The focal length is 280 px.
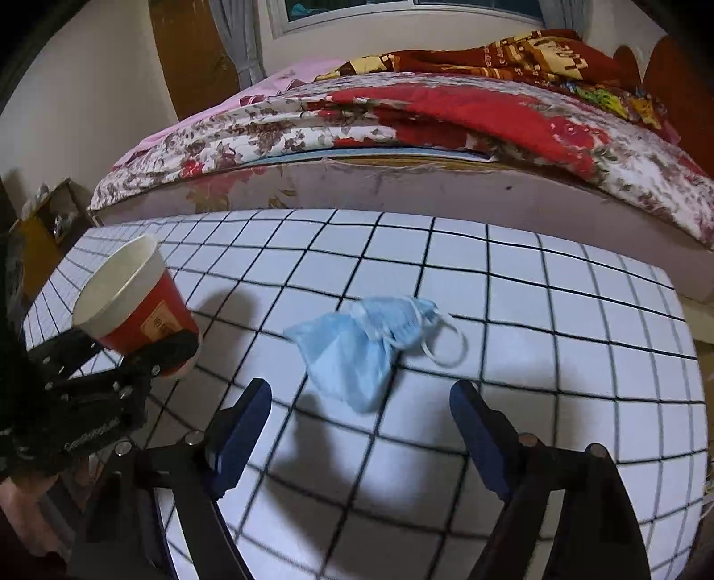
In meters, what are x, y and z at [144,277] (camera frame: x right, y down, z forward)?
(-0.113, -0.016, 0.110)

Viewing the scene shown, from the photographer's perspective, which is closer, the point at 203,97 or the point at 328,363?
the point at 328,363

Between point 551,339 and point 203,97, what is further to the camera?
point 203,97

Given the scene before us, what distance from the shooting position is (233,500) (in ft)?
0.34

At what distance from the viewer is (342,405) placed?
0.13 meters

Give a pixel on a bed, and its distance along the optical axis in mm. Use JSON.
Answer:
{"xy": [402, 196], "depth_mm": 265}

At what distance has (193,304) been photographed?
0.20 m

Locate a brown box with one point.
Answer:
(49, 223)

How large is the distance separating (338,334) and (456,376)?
0.06 metres

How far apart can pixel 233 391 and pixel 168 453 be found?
8.7 cm

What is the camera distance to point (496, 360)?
0.437ft

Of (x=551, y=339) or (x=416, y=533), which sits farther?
(x=551, y=339)

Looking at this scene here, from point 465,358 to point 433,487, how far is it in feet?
0.23

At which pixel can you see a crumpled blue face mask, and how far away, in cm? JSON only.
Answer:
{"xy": [362, 344], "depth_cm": 12.5}

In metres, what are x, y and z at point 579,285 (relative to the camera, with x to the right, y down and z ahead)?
(0.159, -0.016, 0.151)

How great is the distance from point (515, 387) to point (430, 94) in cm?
29.1

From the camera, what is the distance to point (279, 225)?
9.67 inches

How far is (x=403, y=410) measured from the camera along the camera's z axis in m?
0.13

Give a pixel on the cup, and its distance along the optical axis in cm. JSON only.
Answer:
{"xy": [134, 304], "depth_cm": 10.7}

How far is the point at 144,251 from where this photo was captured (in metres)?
0.14

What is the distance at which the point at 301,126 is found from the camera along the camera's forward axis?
25.8 cm
